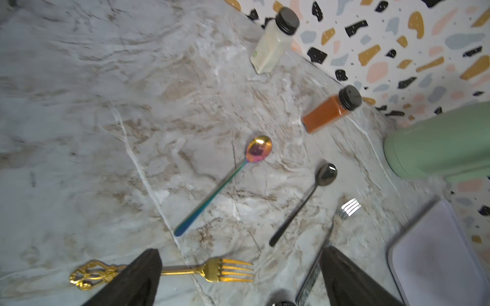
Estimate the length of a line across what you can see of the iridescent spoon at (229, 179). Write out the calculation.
Real size ~ 20.3 cm
Edges: (176, 236), (269, 138)
Size in pixels = sqrt((269 - 176)**2 + (236 - 138)**2) = 135 px
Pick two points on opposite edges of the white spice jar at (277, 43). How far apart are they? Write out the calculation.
Real size ~ 5.1 cm
Edges: (262, 35), (287, 48)
Size in pixels = sqrt((287 - 262)**2 + (48 - 35)**2) = 28 px
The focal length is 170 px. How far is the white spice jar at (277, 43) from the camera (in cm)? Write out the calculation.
Depth = focal length * real size / size in pixels = 170 * 5.1 / 28 = 31.0 cm
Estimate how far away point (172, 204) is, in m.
0.238
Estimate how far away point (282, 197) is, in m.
0.308
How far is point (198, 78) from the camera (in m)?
0.313
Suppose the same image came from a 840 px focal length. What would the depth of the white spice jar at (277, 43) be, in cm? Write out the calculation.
Depth = focal length * real size / size in pixels = 840 * 5.1 / 28 = 153.0 cm
